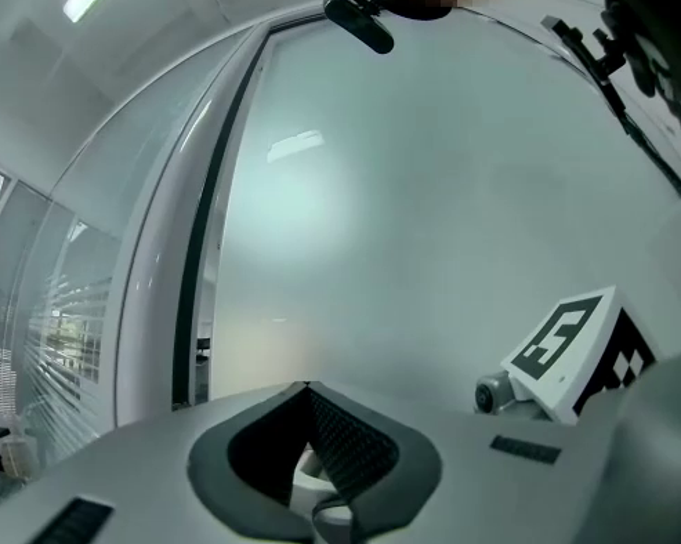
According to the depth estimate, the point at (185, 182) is 23 centimeters from the camera.
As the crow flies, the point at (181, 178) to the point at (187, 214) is 5 centimeters.
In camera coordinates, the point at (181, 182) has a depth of 23 centimeters.
